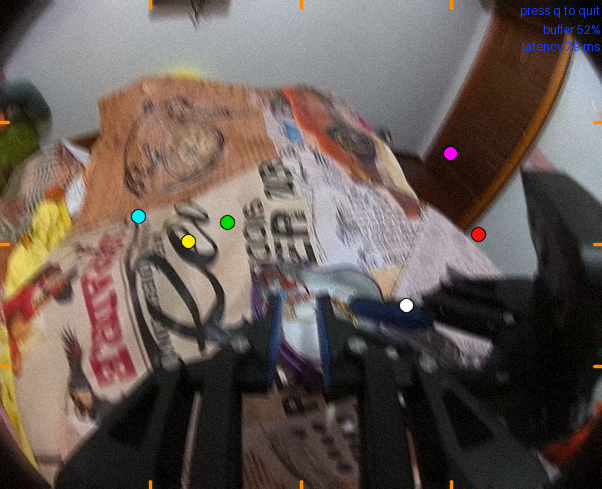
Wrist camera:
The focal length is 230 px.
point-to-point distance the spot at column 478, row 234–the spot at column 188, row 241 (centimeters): 136
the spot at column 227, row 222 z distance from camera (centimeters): 24
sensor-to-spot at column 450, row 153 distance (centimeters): 164
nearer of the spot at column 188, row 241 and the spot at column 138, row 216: spot at column 188, row 241
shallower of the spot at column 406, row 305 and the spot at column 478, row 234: spot at column 406, row 305
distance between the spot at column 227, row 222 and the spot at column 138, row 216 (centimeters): 20
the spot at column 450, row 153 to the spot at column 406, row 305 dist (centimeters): 213
